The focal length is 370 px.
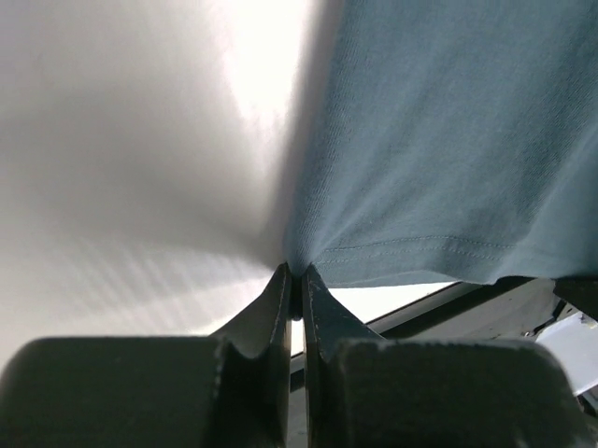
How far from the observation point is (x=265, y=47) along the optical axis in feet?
0.308

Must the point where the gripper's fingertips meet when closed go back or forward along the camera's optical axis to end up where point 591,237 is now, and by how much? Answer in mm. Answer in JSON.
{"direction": "forward", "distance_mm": 65}

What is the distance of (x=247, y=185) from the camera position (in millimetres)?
118

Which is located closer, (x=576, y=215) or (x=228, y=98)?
(x=228, y=98)

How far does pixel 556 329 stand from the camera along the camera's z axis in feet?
1.098

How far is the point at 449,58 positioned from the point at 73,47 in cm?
10.3

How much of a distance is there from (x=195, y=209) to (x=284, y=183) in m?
0.030

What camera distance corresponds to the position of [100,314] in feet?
0.425

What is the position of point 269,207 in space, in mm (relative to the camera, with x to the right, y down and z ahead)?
(-9, -7, 127)

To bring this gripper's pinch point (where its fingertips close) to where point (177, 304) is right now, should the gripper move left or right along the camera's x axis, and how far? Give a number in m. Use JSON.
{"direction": "left", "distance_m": 0.043}

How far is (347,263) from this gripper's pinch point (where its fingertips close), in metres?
0.028

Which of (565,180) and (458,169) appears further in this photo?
(565,180)

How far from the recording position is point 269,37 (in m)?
0.093

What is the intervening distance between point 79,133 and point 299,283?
0.075 metres

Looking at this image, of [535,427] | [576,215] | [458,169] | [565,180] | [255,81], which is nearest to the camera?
[535,427]

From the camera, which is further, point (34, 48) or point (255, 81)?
point (255, 81)

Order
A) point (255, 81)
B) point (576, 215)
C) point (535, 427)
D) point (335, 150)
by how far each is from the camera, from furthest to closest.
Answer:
point (576, 215), point (335, 150), point (255, 81), point (535, 427)

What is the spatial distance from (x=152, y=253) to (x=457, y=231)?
135 mm

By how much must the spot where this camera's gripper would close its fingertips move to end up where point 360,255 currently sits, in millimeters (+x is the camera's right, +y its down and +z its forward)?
(30, -6, 13)

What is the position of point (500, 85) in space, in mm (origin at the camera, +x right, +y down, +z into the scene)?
(73, -51, 129)

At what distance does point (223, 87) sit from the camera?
96 millimetres

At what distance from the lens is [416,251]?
174 millimetres

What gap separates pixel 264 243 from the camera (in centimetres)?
13.7

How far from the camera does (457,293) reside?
0.763 ft

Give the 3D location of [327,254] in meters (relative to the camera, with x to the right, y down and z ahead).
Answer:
(0.013, 0.011, 0.155)

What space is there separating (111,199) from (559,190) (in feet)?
0.639

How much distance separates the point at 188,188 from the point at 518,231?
0.156 meters
